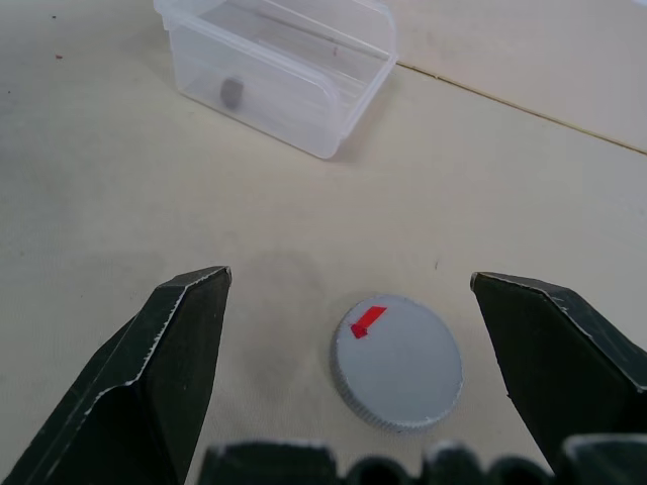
What's the camera depth reading for the spot at pixel column 293, row 243, in cm? 17.2 cm
Which is farther away in this picture, the spot at pixel column 441, row 74 or the spot at pixel column 142, row 358? the spot at pixel column 441, row 74
What distance is the spot at pixel column 213, row 201 from the camera at, in cm? 17.5 cm
which is deeper the spot at pixel column 312, row 211 or the spot at pixel column 263, row 418 the spot at pixel column 312, row 211
Tell me how far into the scene the spot at pixel column 610, row 395 sits, measured from the camera. [cm] 6.0 cm
